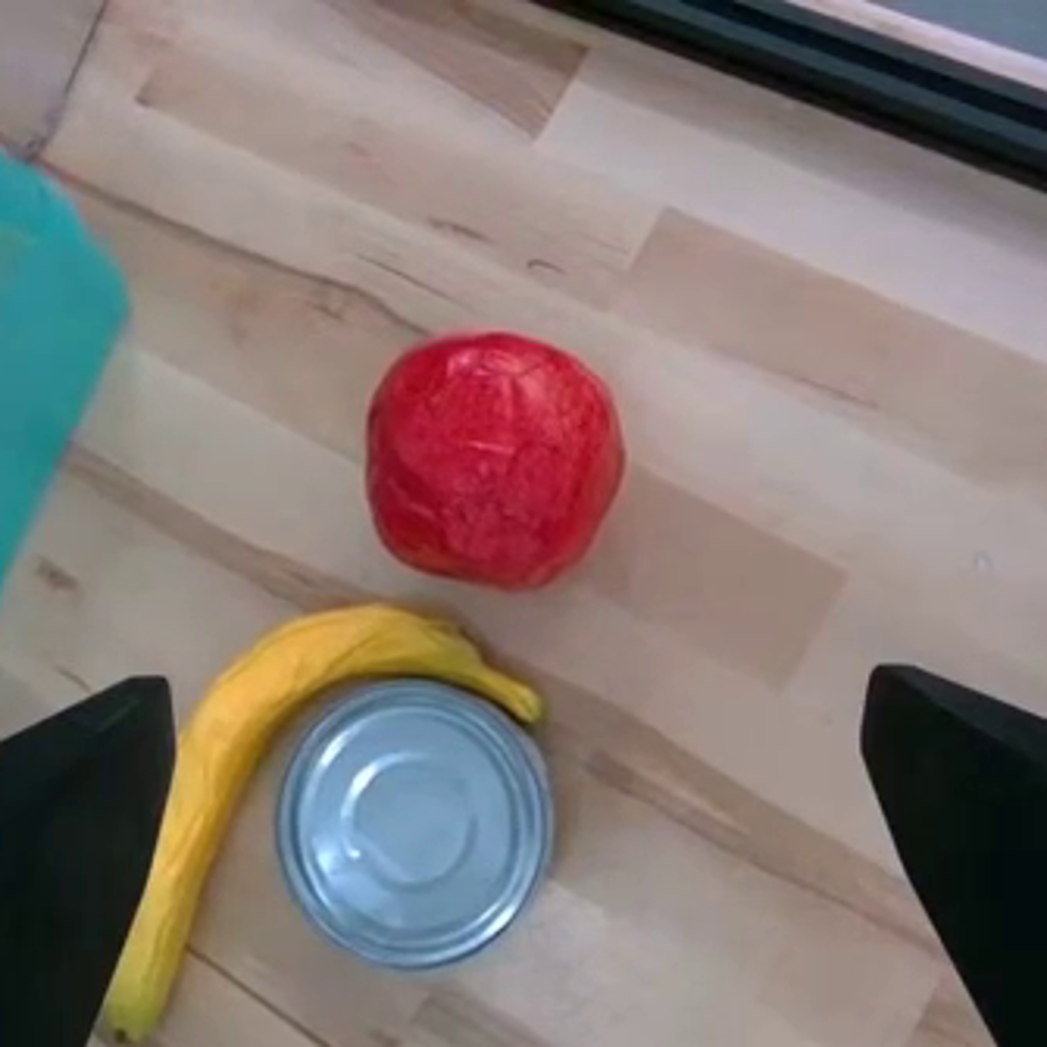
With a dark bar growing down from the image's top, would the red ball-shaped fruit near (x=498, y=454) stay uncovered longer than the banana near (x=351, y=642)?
No.
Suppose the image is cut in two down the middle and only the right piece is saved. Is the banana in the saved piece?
No.
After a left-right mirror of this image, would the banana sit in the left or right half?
Right.
